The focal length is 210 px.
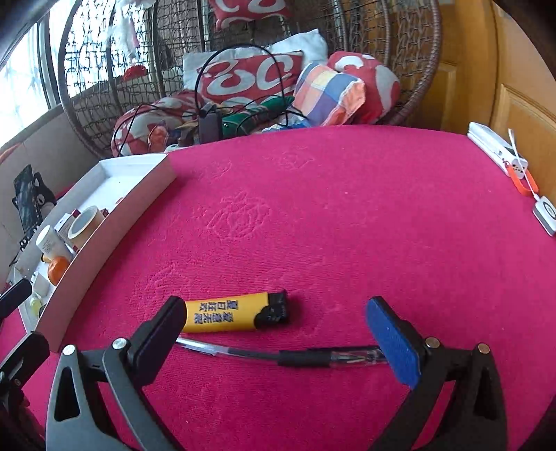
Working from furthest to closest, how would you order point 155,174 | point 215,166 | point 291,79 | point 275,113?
point 291,79, point 275,113, point 215,166, point 155,174

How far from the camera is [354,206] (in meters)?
0.192

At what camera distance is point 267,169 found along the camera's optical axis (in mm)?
254

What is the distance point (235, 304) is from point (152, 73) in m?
0.891

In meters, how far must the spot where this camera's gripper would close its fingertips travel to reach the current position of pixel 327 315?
0.036

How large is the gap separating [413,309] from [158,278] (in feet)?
0.674

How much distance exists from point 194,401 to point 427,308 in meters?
0.169

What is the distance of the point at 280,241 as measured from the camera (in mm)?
178

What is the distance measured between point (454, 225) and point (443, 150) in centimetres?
17.9

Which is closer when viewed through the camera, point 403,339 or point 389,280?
point 403,339

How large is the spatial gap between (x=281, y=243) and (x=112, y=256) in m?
0.195

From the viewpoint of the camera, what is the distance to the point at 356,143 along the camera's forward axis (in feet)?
0.894

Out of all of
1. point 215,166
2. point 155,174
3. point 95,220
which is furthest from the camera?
point 215,166

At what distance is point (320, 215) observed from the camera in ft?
0.623

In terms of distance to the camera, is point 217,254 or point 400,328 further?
point 217,254

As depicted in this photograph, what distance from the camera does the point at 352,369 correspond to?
10.3 cm

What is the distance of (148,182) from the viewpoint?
229 mm

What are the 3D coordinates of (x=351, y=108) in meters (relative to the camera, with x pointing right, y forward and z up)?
(0.126, 0.298, 0.211)

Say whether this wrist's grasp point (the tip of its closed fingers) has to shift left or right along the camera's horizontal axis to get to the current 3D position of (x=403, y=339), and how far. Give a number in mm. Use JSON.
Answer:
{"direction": "right", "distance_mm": 50}

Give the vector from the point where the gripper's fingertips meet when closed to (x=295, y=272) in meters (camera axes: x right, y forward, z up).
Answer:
(0.013, 0.027, 0.008)

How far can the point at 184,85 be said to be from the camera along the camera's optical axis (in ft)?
2.063

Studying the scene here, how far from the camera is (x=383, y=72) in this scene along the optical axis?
26.7 cm

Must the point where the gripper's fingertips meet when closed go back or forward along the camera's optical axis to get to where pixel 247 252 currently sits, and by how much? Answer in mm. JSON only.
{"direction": "forward", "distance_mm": 46}

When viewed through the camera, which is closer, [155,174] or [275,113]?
[155,174]

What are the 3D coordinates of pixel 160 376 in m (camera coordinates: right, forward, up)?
(-0.082, 0.111, -0.101)

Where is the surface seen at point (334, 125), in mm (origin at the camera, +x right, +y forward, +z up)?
(101, 323, 186)
